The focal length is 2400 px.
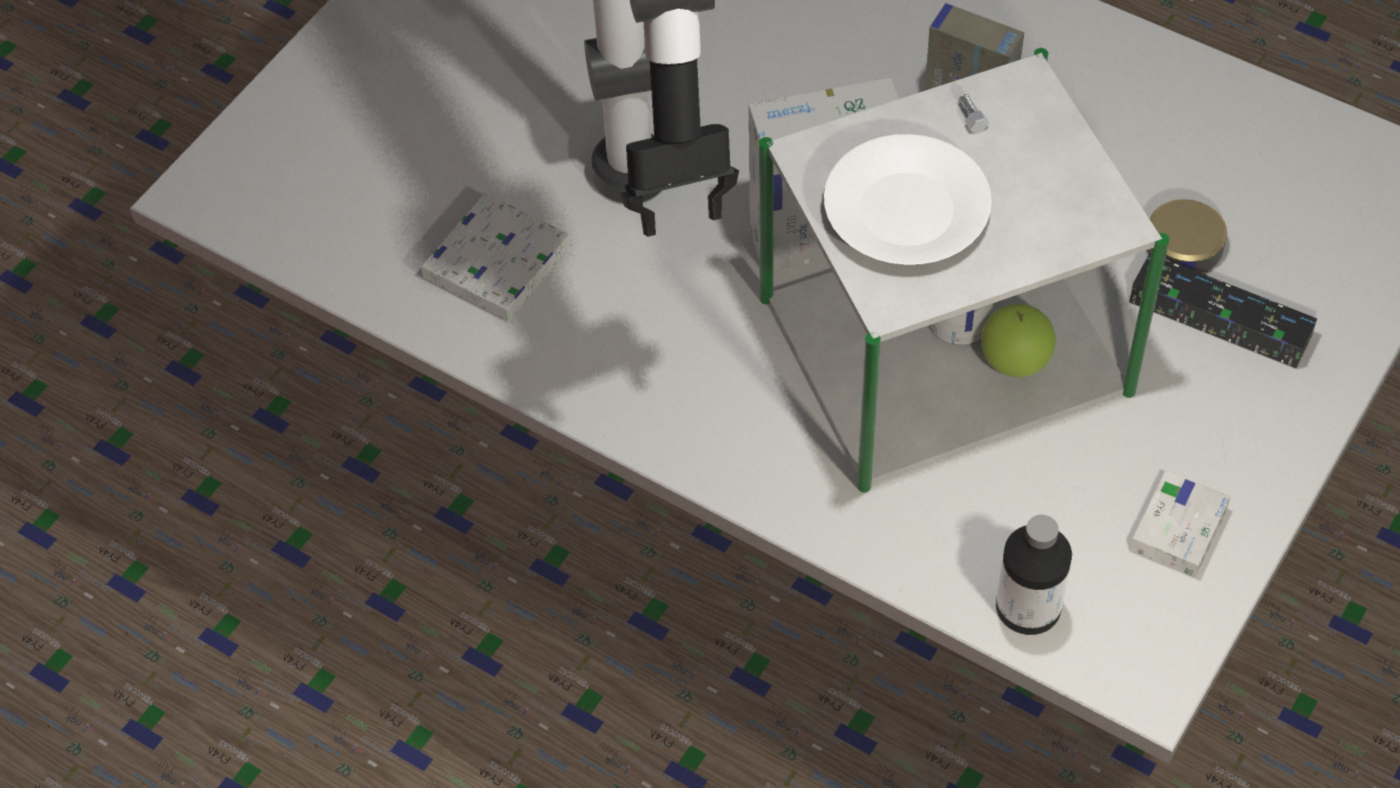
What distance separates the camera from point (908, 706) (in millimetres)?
3092

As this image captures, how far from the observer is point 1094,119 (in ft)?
8.945

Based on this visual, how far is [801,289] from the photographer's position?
8.495 ft

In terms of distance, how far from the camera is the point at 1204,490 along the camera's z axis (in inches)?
95.10

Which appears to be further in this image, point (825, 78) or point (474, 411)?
point (474, 411)

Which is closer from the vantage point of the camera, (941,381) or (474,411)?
(941,381)

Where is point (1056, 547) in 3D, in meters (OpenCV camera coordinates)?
(0.336, 0.145, 2.264)

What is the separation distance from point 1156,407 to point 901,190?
1.277ft

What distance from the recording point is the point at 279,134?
2.745 meters

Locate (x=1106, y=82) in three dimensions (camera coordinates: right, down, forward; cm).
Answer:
(46.7, -35.8, 275.7)

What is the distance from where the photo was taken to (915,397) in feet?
8.223

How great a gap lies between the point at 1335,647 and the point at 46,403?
179.9 cm

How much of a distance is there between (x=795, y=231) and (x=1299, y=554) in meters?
1.020

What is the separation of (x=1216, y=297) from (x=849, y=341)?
1.280 ft

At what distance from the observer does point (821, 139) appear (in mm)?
2380

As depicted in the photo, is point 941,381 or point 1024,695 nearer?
point 941,381

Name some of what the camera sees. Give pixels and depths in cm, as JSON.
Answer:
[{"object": "plate", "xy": [907, 199], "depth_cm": 233.0}]

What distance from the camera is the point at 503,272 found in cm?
259.8
